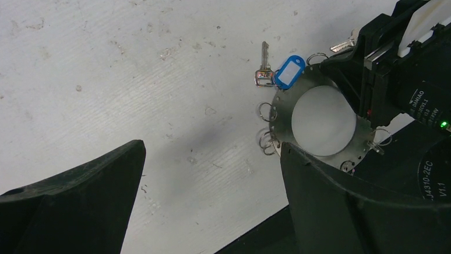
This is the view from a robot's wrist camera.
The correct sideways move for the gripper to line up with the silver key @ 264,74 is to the right.
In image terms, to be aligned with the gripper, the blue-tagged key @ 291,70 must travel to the left.
